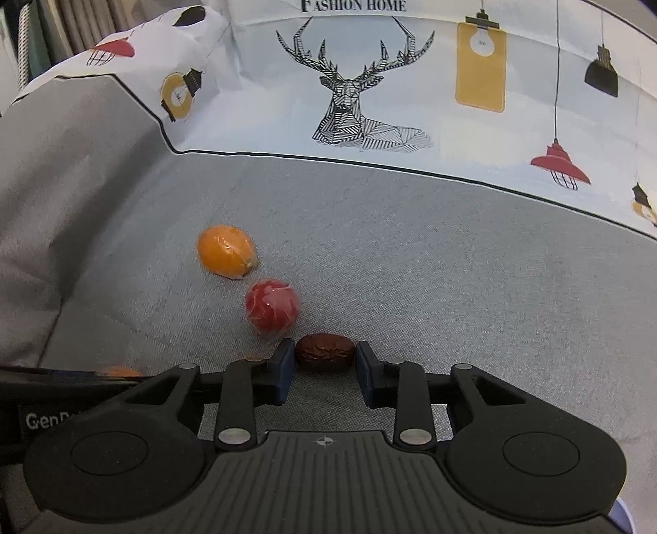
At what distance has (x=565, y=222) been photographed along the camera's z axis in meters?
0.209

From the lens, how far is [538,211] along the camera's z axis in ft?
0.717

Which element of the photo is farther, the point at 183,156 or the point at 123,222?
the point at 183,156

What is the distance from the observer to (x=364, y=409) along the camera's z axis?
151mm

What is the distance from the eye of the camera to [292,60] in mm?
325

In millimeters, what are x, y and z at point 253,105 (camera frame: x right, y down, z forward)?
(-94, -223, 349)

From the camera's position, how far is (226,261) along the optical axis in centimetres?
19.4

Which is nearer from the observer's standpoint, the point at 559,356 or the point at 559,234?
the point at 559,356

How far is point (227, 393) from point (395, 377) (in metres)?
0.055

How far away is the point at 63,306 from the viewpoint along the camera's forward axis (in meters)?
0.207

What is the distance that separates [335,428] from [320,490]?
0.364 feet

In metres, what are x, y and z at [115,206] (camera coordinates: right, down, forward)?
(-0.218, -0.073, 0.258)

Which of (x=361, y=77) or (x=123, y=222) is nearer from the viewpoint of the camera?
(x=123, y=222)

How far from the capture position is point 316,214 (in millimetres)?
237

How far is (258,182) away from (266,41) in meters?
0.227

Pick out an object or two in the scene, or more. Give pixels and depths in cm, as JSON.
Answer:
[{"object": "dark brown date", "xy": [325, 353], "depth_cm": 15.0}, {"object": "orange fruit", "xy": [226, 253], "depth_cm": 19.3}, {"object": "red fruit", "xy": [272, 306], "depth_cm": 16.7}, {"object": "grey seat", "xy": [452, 255], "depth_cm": 20.1}, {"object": "white cushion", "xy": [370, 82], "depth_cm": 30.5}]

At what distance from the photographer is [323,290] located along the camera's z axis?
19.6 cm

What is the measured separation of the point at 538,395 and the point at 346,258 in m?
0.154
